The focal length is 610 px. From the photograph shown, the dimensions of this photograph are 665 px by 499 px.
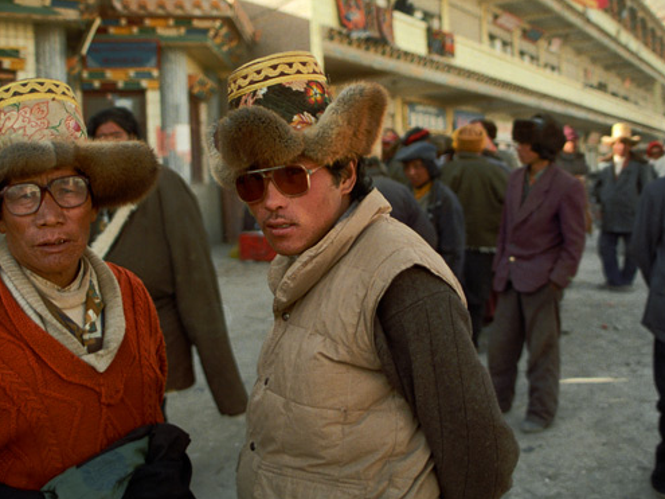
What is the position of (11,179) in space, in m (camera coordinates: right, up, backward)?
(-0.79, 0.17, -1.43)

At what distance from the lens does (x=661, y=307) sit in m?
3.25

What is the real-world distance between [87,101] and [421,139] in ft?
22.7

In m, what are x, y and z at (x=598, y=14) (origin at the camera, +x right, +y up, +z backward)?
(11.56, 10.30, -26.75)

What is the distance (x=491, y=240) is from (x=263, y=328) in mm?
2435

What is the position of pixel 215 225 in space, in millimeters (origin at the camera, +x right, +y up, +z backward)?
(-2370, 496, -12085)

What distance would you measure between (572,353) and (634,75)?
40.6 metres

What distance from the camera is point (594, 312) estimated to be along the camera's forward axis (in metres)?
7.00

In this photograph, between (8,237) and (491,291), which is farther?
(491,291)

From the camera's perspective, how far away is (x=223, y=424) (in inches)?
160

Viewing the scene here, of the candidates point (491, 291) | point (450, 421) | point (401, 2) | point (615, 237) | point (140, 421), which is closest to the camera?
point (450, 421)

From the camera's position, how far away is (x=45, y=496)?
132 centimetres

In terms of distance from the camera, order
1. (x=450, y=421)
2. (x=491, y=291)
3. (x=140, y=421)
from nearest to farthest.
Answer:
(x=450, y=421) → (x=140, y=421) → (x=491, y=291)

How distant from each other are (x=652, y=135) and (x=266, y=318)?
1663 inches

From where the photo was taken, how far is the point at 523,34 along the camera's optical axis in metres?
23.1

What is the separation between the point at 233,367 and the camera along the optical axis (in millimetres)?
3217

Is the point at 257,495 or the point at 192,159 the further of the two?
the point at 192,159

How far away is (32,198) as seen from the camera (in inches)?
56.7

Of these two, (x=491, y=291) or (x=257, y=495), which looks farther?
(x=491, y=291)

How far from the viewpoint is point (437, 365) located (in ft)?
4.08

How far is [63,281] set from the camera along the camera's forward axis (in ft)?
5.00

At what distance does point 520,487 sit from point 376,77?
1284 centimetres

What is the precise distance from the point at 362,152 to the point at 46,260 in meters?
0.83
